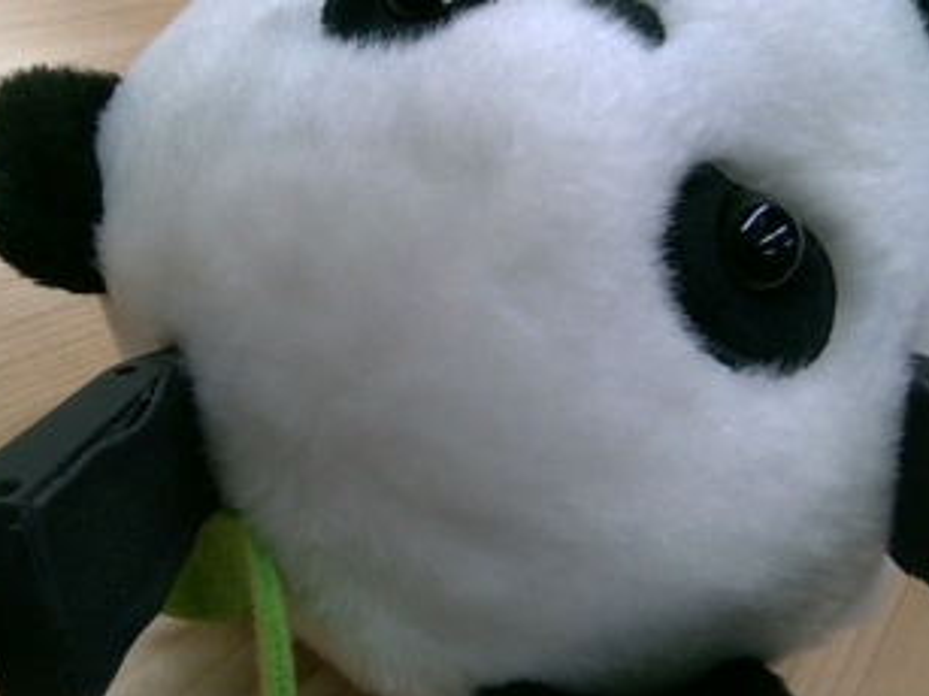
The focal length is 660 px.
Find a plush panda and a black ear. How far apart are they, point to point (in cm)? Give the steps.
Plush panda: at (549, 249), depth ≈ 7.1 cm
Black ear: at (40, 207), depth ≈ 8.9 cm
Offset in the image plane ≈ 6.8 cm
Depth offset = 8.9 - 7.1 = 1.8 cm
Total distance = √(offset in the image plane² + depth offset²) = √(6.8² + 1.8²) = 7.0 cm
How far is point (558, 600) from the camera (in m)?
0.077
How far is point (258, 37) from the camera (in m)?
0.081
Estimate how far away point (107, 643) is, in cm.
6.7
